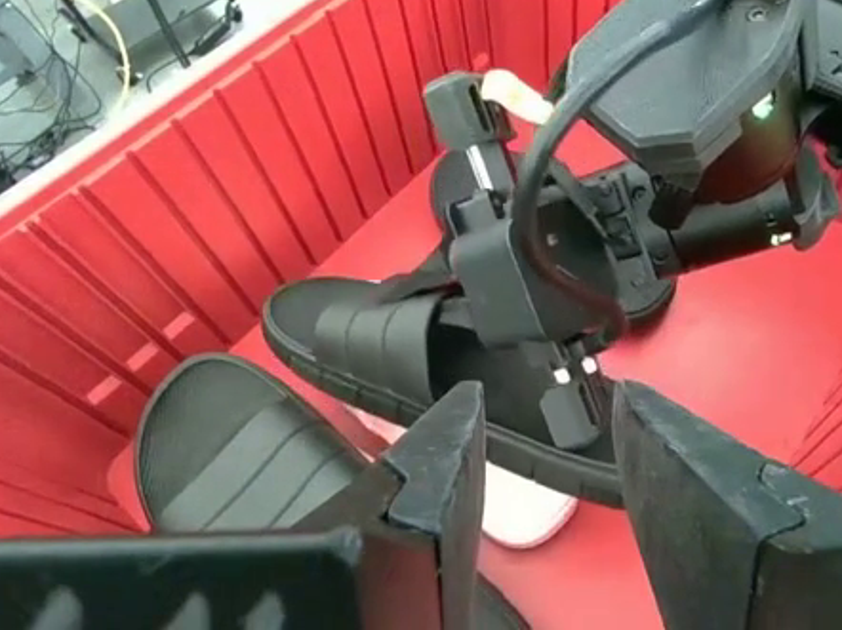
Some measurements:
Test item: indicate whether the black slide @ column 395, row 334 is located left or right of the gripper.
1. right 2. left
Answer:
2
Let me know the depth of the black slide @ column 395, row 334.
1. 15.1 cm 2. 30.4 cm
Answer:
2
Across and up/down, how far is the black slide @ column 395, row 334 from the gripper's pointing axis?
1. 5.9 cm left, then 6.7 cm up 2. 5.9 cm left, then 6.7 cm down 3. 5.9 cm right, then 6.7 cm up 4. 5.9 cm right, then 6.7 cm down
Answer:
2
